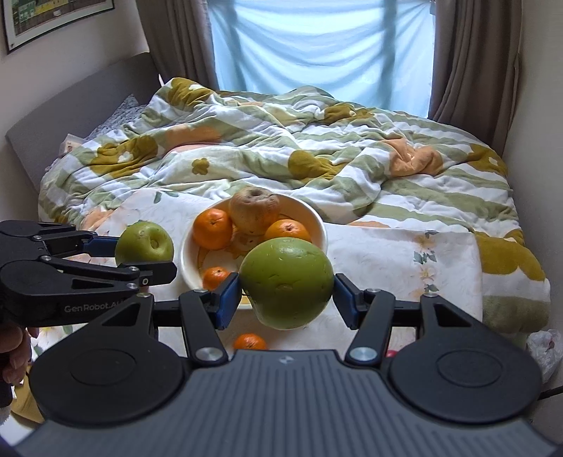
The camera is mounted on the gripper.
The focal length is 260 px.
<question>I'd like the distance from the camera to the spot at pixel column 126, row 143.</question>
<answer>approximately 96cm</answer>
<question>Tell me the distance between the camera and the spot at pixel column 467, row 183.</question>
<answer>approximately 68cm</answer>
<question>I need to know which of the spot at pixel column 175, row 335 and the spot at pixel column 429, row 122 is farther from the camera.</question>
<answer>the spot at pixel column 429, row 122</answer>
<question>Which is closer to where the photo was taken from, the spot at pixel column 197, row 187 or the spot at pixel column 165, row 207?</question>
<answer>the spot at pixel column 165, row 207</answer>
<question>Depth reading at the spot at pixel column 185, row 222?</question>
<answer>approximately 42cm</answer>
